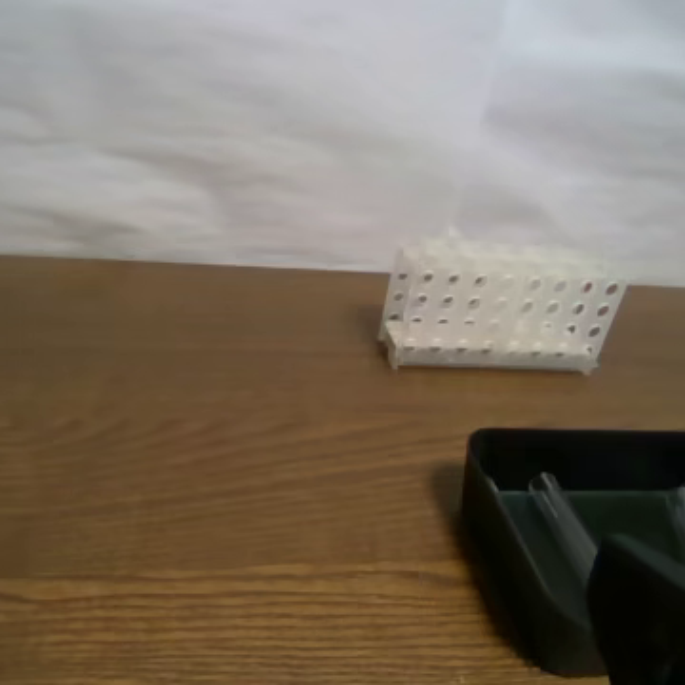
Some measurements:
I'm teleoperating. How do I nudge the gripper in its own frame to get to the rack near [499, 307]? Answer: 15.8 cm to the right, 11.5 cm down, 38.2 cm forward.
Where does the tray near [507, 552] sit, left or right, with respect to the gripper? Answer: right
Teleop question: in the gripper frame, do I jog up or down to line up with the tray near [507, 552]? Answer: Down.
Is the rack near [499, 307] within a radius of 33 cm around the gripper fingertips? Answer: No.
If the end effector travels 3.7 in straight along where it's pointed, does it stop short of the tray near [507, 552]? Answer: Yes.
